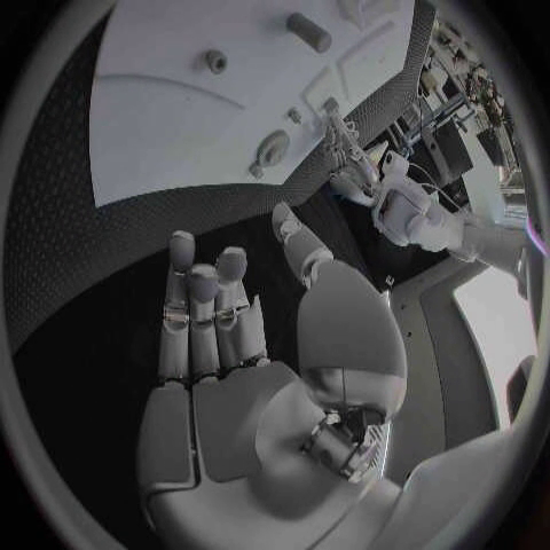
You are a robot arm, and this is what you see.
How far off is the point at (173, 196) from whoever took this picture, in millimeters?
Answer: 177 mm from the camera.
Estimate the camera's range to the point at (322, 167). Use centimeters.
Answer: Somewhere near 46.3 cm.
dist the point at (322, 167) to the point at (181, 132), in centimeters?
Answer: I get 47.9 cm.
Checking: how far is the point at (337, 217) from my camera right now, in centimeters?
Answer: Its depth is about 207.0 cm.
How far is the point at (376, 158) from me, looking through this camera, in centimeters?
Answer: It's about 110.3 cm away.
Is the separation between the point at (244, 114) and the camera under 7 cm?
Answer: No.
